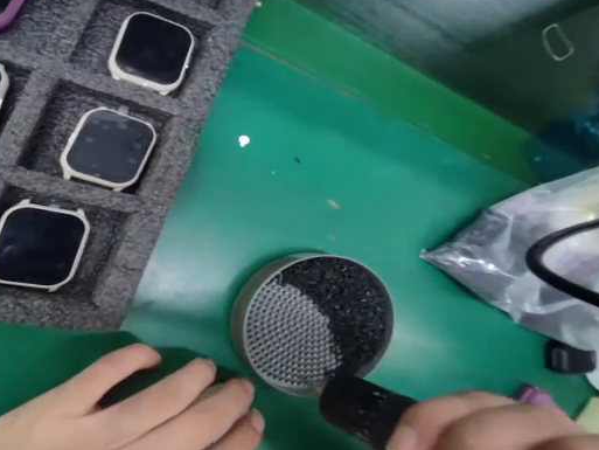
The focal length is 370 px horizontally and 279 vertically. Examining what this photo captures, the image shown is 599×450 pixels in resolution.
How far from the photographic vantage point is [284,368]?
24.8 centimetres

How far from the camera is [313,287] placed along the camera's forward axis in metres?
0.256

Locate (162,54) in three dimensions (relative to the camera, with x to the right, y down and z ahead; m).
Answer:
(-0.083, -0.138, 0.207)

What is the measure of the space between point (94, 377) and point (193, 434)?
0.187 ft

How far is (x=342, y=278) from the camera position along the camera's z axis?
0.866 feet

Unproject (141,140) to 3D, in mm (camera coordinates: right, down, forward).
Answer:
(-77, -54, 165)

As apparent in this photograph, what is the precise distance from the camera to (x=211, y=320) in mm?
227

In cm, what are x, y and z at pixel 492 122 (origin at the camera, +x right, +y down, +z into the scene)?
(16.3, -12.3, 39.4)

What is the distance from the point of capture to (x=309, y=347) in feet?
0.855

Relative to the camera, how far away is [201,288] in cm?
22.6

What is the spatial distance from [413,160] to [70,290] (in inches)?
11.03

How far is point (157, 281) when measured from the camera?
0.209 metres

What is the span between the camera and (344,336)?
0.909 feet

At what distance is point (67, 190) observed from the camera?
0.468ft
